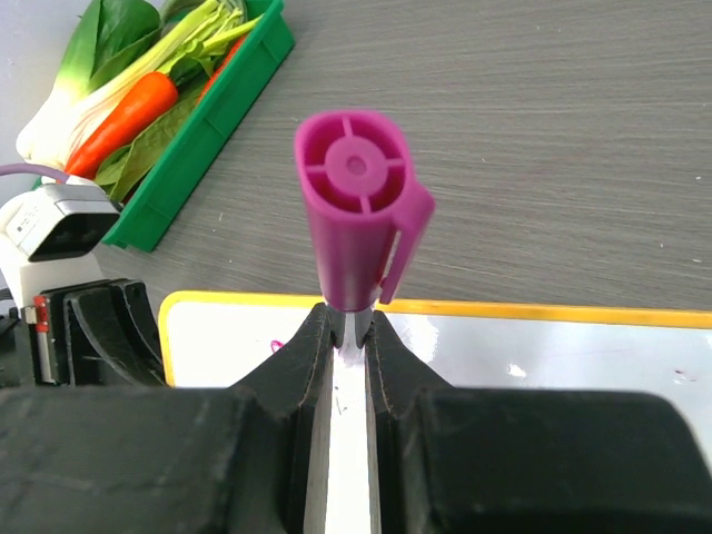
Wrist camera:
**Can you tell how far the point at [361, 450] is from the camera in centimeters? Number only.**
21.8

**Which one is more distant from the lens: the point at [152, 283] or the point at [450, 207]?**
point at [152, 283]

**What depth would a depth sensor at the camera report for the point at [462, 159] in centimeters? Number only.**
39.0

